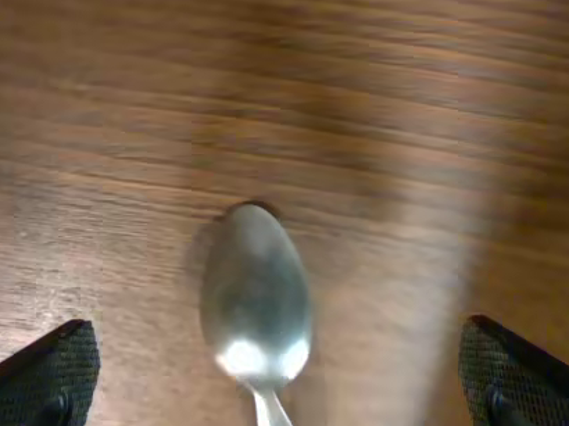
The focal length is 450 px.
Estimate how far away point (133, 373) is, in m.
0.133
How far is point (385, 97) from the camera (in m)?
0.102
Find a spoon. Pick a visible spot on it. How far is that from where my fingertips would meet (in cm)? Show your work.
Where the fingertips would meet: pixel (277, 342), depth ≈ 9.5 cm
Spoon: pixel (254, 297), depth ≈ 10.9 cm
Ahead = object depth - fingertip depth = 10.9 - 9.5 = 1.4 cm
Right of the fingertips ≈ -0.6 cm
Down from the fingertips ≈ -0.6 cm
Distance = √(ahead² + right² + down²) = √(1.4² + (-0.6)² + (-0.6)²) = 1.6 cm
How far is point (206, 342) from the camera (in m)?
0.119
